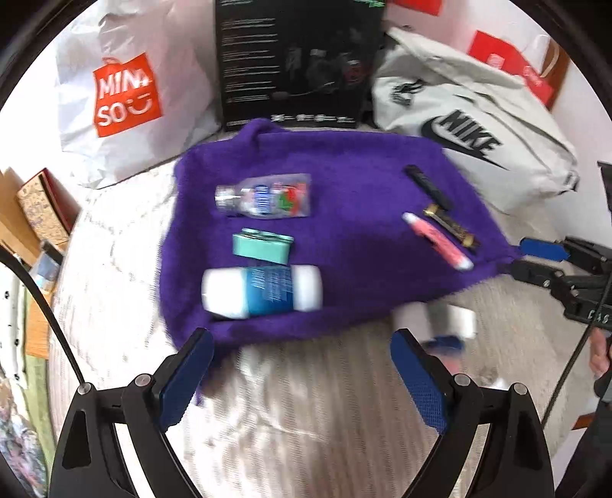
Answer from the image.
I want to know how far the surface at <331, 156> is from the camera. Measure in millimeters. The camera is separated from the surface at <331, 156> by 265 millimeters.
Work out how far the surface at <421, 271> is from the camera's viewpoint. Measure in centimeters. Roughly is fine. The surface at <421, 271> is at a depth of 20 centimeters.
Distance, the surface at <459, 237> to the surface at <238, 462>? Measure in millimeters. The surface at <459, 237> and the surface at <238, 462> sit about 300 millimeters from each other.
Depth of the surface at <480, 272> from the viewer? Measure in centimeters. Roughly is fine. The distance from the camera to the surface at <480, 272> is 17 centimeters.
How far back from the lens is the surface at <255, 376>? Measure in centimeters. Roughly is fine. Measured from the camera, the surface at <255, 376> is 16 centimeters away.
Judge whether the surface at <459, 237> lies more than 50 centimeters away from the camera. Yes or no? No.
